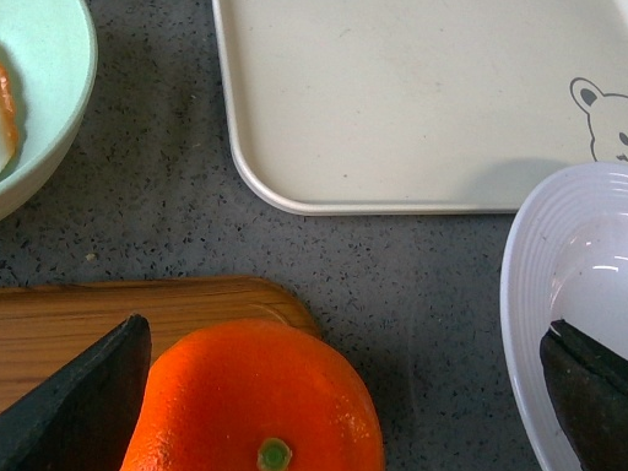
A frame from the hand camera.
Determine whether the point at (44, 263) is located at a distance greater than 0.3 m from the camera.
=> No
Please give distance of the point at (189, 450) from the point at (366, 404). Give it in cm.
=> 4.7 cm or so.
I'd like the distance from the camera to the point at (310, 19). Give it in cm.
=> Roughly 27.3 cm.
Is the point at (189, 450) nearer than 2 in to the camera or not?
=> No
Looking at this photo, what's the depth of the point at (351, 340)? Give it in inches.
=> That's 7.9 in.
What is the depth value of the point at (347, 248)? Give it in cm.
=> That's 22.1 cm.
